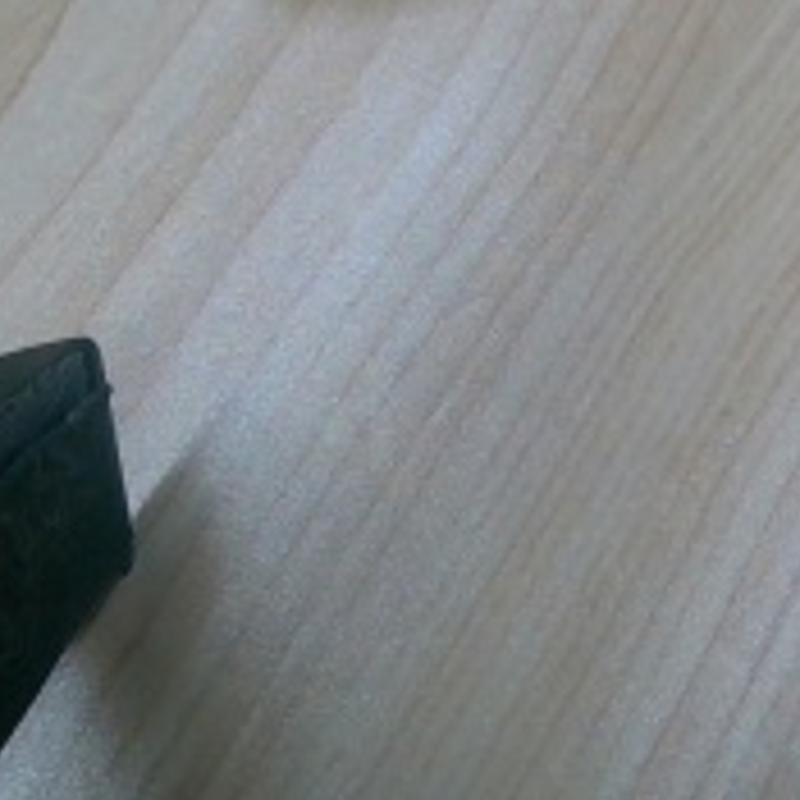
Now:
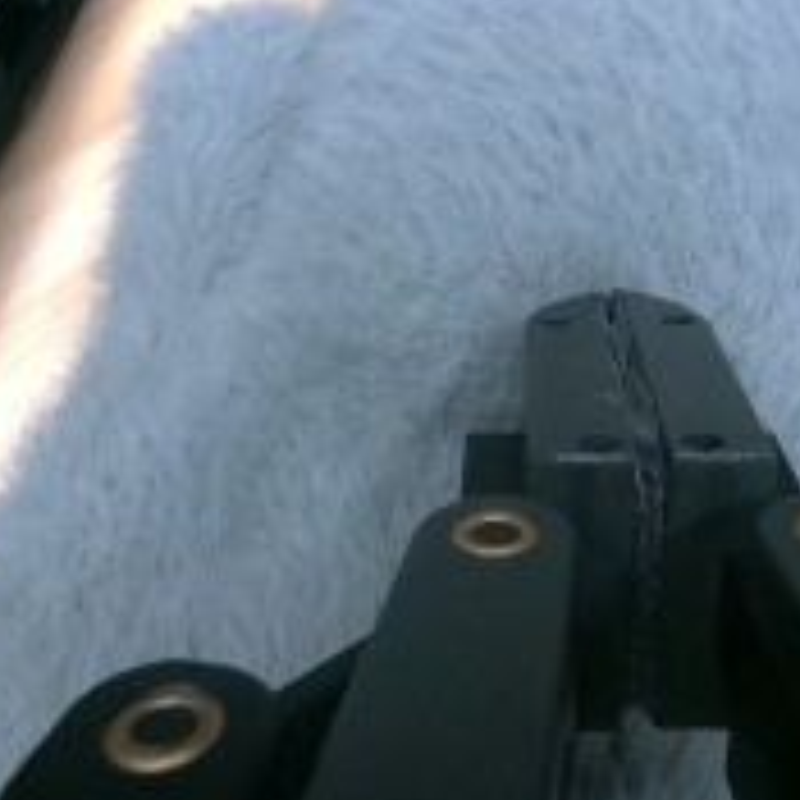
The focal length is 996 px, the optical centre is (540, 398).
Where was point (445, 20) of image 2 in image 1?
out of view
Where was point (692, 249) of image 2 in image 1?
out of view
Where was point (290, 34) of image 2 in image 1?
out of view
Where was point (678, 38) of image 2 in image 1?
out of view
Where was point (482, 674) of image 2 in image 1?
on the gripper
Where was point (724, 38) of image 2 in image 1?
out of view
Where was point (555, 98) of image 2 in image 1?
out of view
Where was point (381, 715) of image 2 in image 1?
on the gripper
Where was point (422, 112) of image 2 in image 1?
out of view
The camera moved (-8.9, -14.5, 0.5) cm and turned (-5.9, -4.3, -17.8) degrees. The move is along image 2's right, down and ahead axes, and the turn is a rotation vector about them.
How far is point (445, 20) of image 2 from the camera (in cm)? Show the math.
Same point in image 1: out of view, so can't triangulate
Depth by eye ≈ 13.2 cm
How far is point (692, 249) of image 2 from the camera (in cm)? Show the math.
Same point in image 1: out of view, so can't triangulate
Depth by eye ≈ 12.6 cm
